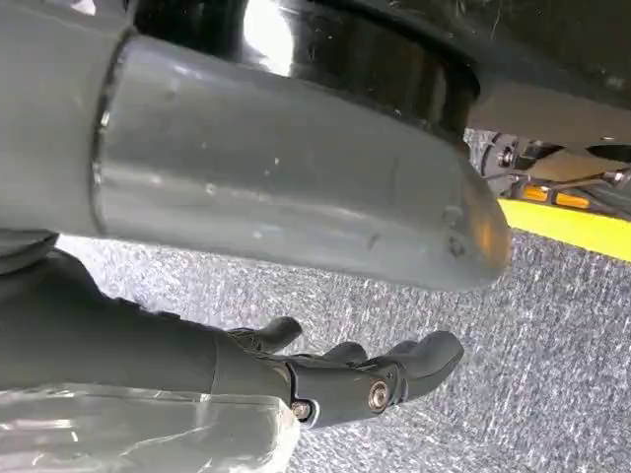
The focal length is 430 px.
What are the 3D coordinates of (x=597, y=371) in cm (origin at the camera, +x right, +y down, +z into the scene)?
(20.4, 9.7, 29.1)

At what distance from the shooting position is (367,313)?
1.434 feet

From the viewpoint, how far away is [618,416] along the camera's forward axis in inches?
11.03

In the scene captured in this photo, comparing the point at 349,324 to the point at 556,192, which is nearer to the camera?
the point at 556,192

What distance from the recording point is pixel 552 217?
1.046 feet

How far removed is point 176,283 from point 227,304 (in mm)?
140

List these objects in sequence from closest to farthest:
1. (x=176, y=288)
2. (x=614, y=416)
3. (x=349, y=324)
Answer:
(x=614, y=416) < (x=349, y=324) < (x=176, y=288)

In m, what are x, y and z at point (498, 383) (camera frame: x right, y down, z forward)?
(0.151, 0.122, 0.341)

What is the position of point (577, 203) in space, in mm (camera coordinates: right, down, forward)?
(194, -25, 301)

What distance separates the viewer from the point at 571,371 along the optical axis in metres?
0.303

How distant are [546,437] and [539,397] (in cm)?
2.9

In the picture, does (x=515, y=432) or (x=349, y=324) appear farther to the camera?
(x=349, y=324)

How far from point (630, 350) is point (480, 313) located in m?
0.110

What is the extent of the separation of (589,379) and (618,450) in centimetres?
4.9

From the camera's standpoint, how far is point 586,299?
299mm

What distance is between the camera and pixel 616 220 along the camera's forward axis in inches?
11.40

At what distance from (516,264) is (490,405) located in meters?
0.120

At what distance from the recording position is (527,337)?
32.6 centimetres

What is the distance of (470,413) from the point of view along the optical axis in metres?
0.356

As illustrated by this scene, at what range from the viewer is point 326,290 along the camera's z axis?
1.567ft

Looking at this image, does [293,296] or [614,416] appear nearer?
[614,416]

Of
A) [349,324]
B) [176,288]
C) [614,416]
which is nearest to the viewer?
[614,416]
